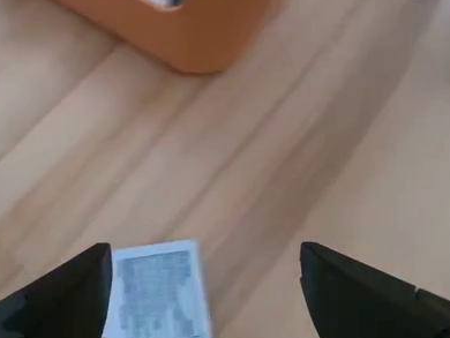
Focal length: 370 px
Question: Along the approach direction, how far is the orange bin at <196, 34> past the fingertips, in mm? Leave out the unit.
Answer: 92

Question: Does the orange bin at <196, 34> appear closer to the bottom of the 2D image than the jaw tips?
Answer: no

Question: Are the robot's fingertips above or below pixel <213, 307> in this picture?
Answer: above

